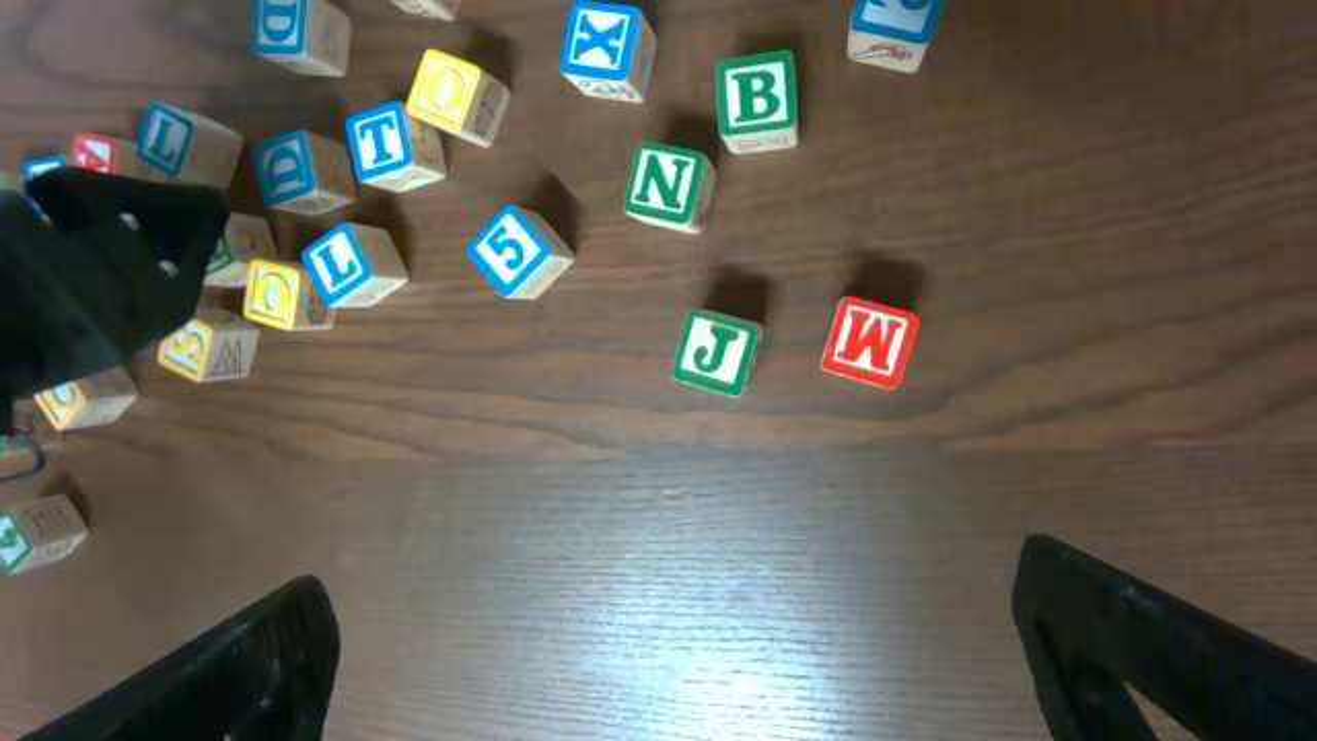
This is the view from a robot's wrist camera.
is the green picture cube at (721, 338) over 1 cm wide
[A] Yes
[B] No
A
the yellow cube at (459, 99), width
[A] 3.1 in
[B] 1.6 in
B
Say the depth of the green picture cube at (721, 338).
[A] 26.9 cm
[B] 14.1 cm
A
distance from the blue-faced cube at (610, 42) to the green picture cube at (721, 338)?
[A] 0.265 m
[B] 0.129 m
B
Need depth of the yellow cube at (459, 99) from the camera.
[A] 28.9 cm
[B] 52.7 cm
A
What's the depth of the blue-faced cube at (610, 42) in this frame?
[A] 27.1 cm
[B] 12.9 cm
A
